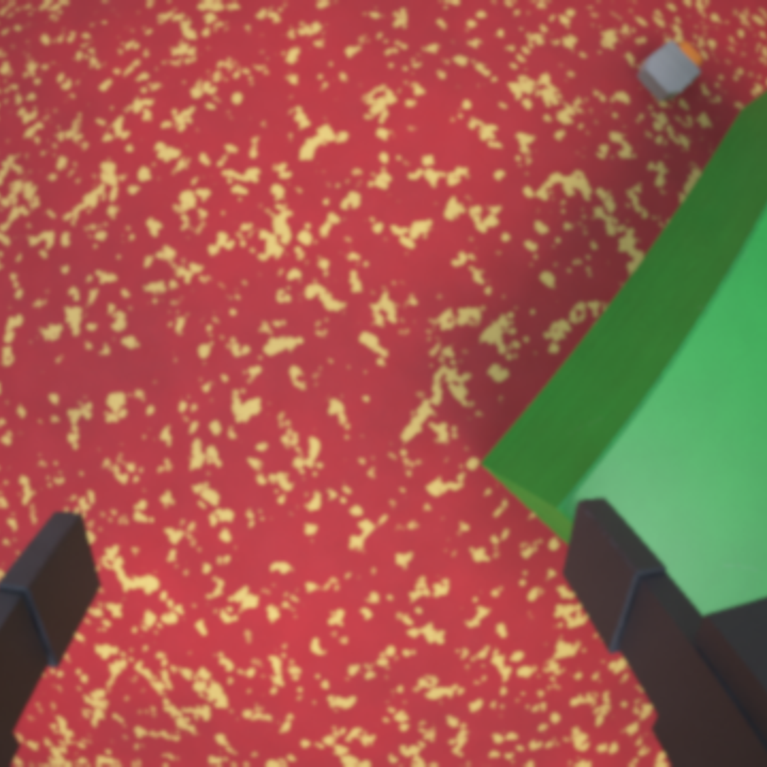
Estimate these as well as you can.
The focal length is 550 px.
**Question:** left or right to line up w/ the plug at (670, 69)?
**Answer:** From what I can see, right.

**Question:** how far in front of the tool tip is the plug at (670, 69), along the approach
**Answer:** That'd be 108 mm.

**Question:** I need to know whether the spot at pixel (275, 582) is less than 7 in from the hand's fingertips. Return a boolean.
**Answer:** True

